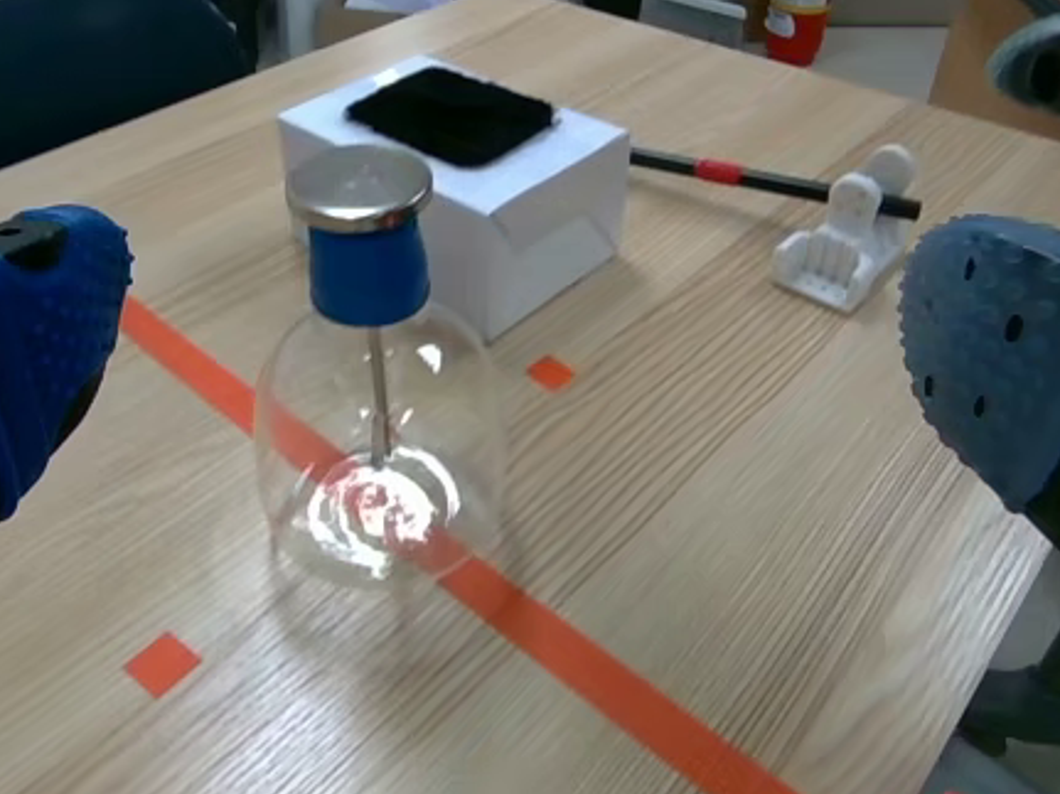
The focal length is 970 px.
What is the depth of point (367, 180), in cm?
30.4
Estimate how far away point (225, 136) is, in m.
0.679
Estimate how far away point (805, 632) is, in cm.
34.4
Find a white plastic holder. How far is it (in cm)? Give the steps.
Pixel: (832, 264)
Edges: (804, 293), (914, 168)
Size in the image = sqrt((914 - 804)^2 + (293 - 168)^2) = 167 px
True size: about 9.4 cm
Distance from the camera = focal length * true size / size in the image = 970 * 9.4 / 167 = 54.6 cm
